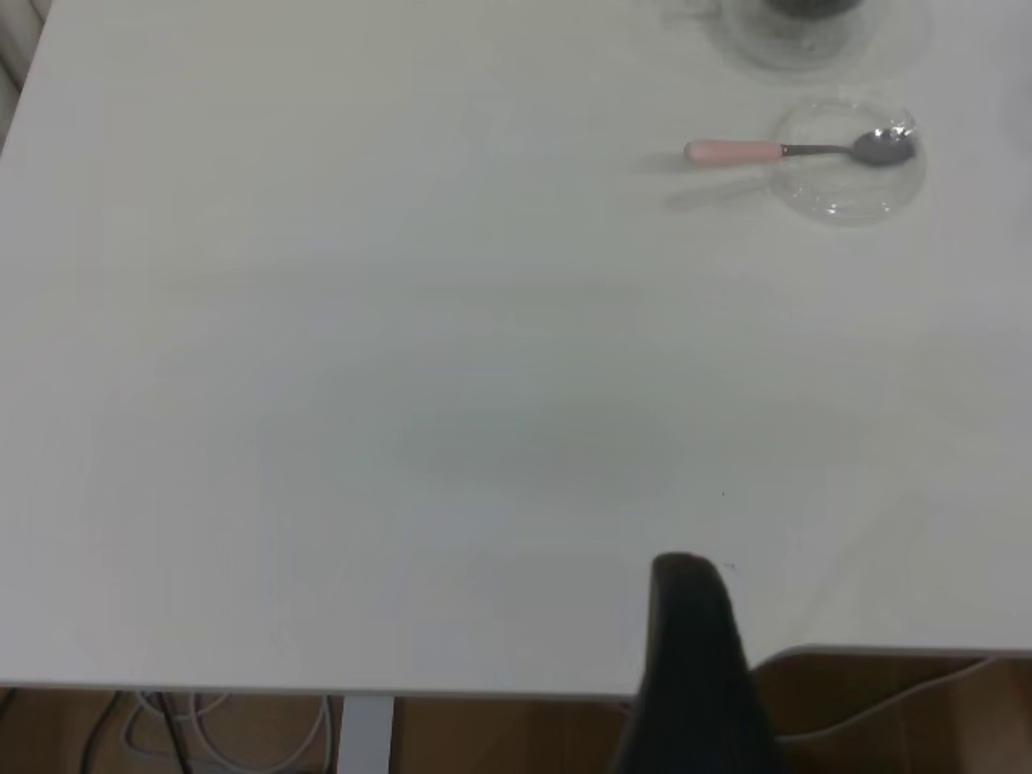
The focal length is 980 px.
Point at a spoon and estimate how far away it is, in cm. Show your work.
Location: (882, 145)
Edge pixels: (689, 160), (915, 145)
Span in pixels = √((915 − 689)² + (160 − 145)²) = 226 px
True span ≈ 12.8 cm
Distance from the camera = focal length × true span / span in pixels = 980 × 12.8 / 226 = 55.5 cm
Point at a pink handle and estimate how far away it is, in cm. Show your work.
Location: (703, 152)
Edge pixels: (684, 153), (782, 153)
Span in pixels = 782 − 684 = 98 px
True span ≈ 5.6 cm
Distance from the camera = focal length × true span / span in pixels = 980 × 5.6 / 98 = 56.0 cm
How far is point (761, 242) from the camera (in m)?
0.545
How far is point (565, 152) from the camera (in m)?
0.575
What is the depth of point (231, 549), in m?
0.472
